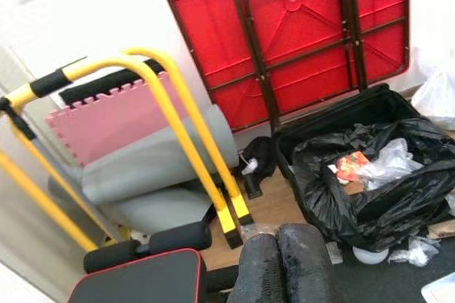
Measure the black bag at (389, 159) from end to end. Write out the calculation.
Actual span ≈ 50.2 cm
Edges: (300, 205), (443, 132)
Span in pixels = √((443 − 300)² + (205 − 132)²) = 161 px
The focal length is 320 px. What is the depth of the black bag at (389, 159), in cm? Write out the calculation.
Distance = focal length × actual span / span in pixels = 320 × 50.2 / 161 = 99.8 cm
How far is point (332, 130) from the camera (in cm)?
119.1
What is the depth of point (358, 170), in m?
1.082
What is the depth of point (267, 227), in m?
1.228
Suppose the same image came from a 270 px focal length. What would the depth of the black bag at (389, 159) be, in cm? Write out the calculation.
Distance = focal length × actual span / span in pixels = 270 × 50.2 / 161 = 84.2 cm
